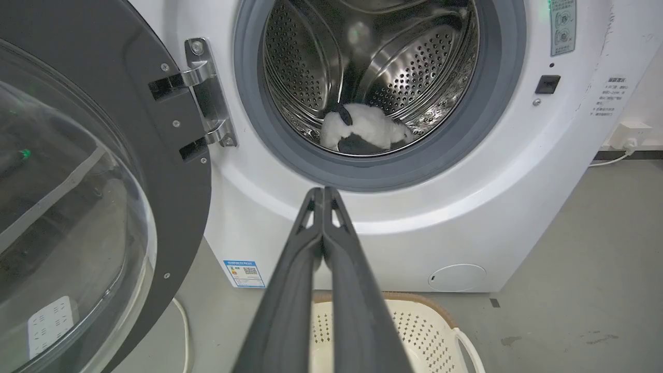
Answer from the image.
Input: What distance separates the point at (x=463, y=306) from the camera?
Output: Approximately 22.1 inches.
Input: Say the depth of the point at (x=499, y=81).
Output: Approximately 11.4 inches.
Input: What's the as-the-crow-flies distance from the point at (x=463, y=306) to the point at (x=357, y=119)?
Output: Approximately 18.9 inches.
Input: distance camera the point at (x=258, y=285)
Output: Approximately 22.9 inches.
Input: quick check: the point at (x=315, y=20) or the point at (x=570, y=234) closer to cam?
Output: The point at (x=315, y=20).
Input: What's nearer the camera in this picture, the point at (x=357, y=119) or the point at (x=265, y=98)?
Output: The point at (x=265, y=98).
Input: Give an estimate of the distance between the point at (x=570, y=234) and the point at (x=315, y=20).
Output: Approximately 34.9 inches.
